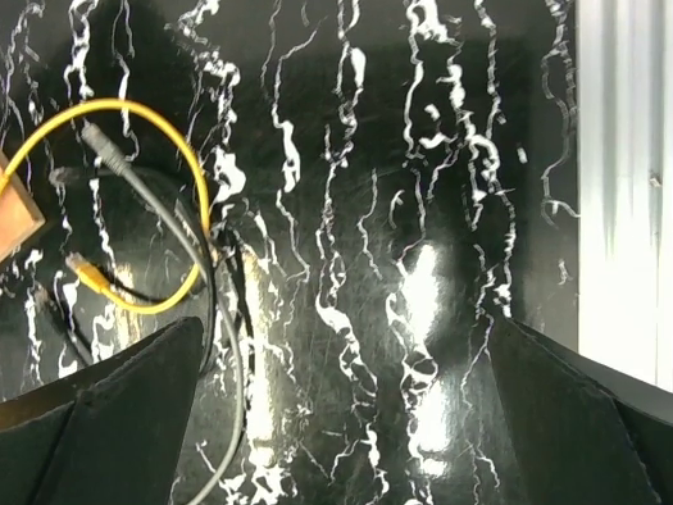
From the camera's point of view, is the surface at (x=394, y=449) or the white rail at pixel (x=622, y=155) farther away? The surface at (x=394, y=449)
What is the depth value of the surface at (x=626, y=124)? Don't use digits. Three hundred twenty-five millimetres
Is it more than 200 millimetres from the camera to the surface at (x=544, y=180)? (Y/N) Y
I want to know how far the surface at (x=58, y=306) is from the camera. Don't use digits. Four hundred fifty-eight millimetres
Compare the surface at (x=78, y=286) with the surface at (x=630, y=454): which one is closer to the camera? The surface at (x=630, y=454)
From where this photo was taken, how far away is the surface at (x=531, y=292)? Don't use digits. Three hundred fifty-one millimetres
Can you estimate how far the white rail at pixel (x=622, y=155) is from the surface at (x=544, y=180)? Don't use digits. Fifty-two millimetres
